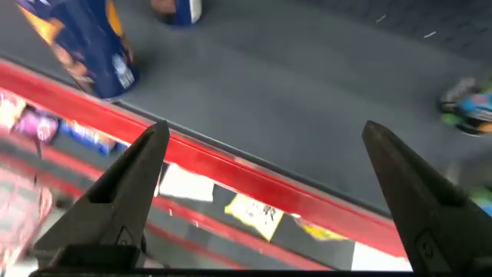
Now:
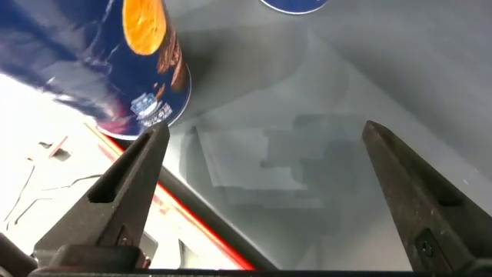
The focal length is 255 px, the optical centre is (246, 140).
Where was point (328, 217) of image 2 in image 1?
[229, 109]
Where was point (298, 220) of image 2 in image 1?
[212, 113]
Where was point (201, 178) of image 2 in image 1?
[152, 106]
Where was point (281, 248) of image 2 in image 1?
[206, 127]
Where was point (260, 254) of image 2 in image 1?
[194, 132]
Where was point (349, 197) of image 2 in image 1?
[239, 97]
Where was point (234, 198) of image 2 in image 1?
[173, 111]
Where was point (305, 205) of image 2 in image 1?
[215, 106]
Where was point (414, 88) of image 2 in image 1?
[263, 43]
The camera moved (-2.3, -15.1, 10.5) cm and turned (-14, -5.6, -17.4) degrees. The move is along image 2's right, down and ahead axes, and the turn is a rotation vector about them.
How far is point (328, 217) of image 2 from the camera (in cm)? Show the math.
Same point in image 1: (229, 109)
Lens distortion: small
Corrected for the turn = (229, 109) rotated by (14, 5.6, 17.4) degrees = (274, 43)
Disparity in y = 43 − 217 = -174 px
Pixels from centre = 43 − 140 = -97 px
Depth = (focal length × move down − pixels from centre × move ahead) / disparity = (255 × (-15.1) − (-97) × 10.5) / (-174) = (-3850.5 − (-1018.5)) / (-174) = -2832 / (-174) = 16.3 cm
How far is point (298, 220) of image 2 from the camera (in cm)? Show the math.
Same point in image 1: (212, 113)
Lens distortion: small
Corrected for the turn = (212, 113) rotated by (14, 5.6, 17.4) degrees = (255, 42)
Disparity in y = 42 − 220 = -178 px
Pixels from centre = 42 − 140 = -98 px
Depth = (focal length × move down − pixels from centre × move ahead) / disparity = (255 × (-15.1) − (-98) × 10.5) / (-178) = (-3850.5 − (-1029)) / (-178) = -2821.5 / (-178) = 15.9 cm
